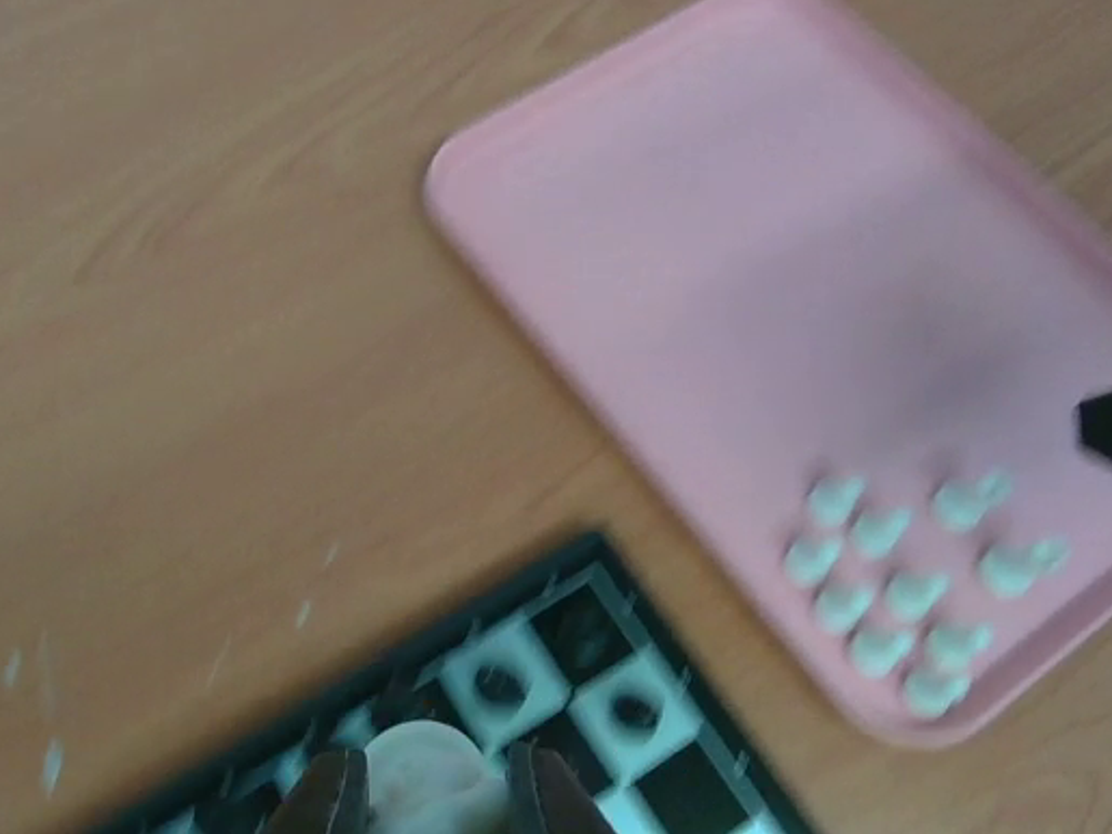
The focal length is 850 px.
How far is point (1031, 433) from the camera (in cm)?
33.1
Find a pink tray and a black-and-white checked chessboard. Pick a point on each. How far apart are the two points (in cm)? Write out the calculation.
Pink tray: pixel (782, 264), depth ~ 35.8 cm
Black-and-white checked chessboard: pixel (562, 660), depth ~ 28.8 cm
Difference across the image ~ 18.7 cm
Depth difference = 35.8 - 28.8 = 7.0 cm
Total distance = sqrt(difference across the image**2 + depth difference**2) = sqrt(18.7**2 + 7.0**2) = 20.0 cm
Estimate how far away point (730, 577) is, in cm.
31.2
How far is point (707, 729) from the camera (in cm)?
28.0
